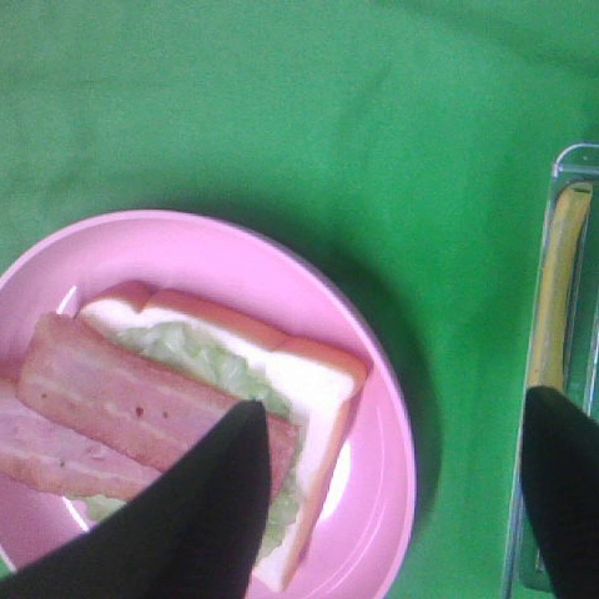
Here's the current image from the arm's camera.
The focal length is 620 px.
From where the picture was taken, the bacon seen at (116, 396) is about 0.268 m away.
The left-right offset of the bacon seen at (116, 396) with respect to the end effector is 0.112 m left.
